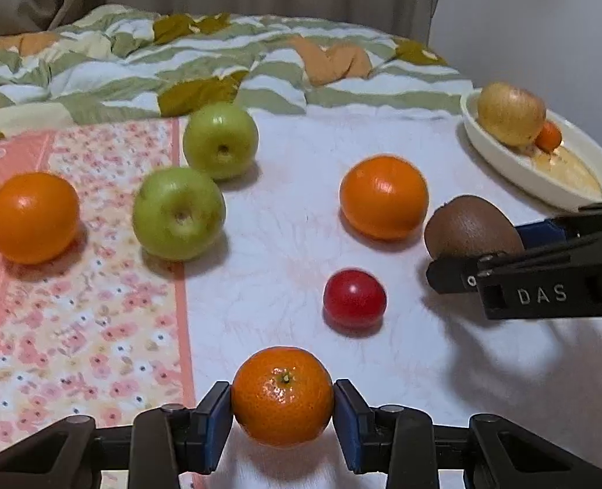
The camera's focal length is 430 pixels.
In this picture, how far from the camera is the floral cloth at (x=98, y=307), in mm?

217

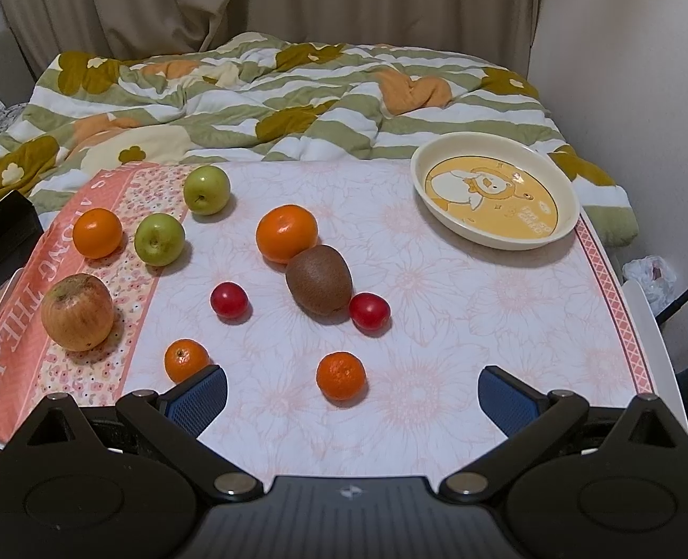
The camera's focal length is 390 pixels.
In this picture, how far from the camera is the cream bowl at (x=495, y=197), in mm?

435

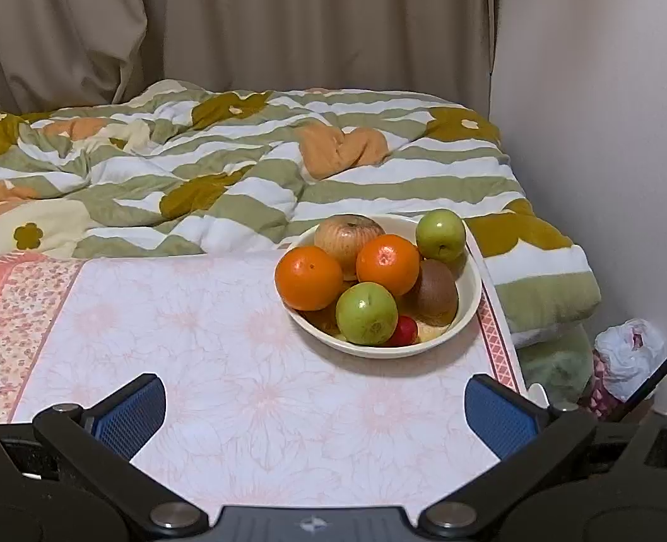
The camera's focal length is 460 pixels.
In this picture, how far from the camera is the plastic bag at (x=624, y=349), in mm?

748

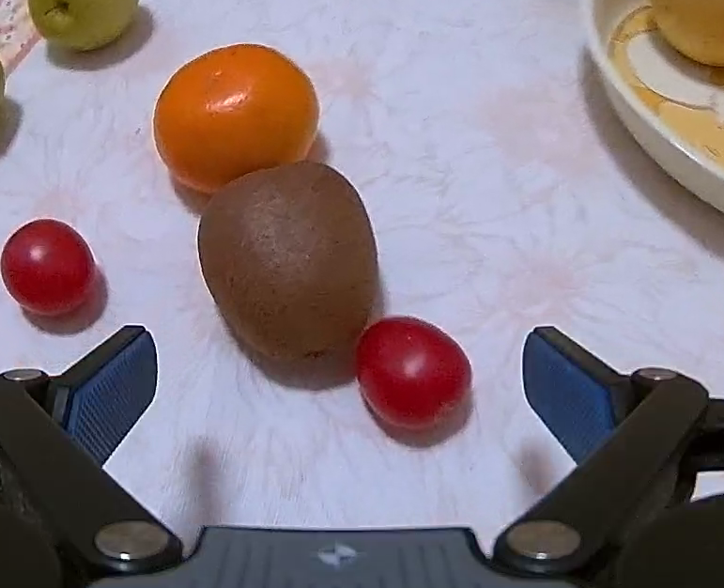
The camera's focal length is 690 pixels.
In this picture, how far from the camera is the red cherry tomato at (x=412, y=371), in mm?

193

